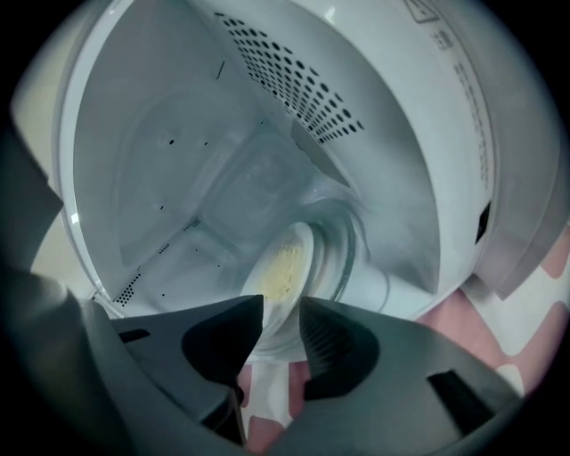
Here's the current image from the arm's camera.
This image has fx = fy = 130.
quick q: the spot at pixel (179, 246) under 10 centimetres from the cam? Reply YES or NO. NO
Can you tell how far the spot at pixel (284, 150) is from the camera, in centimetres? approx. 23.2 centimetres
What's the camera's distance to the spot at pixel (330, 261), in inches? approx. 4.7 inches
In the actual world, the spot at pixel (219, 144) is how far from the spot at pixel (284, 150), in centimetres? approx. 11.6 centimetres
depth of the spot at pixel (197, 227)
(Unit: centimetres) approx. 28.9 centimetres
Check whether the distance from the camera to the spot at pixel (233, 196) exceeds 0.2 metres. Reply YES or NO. YES
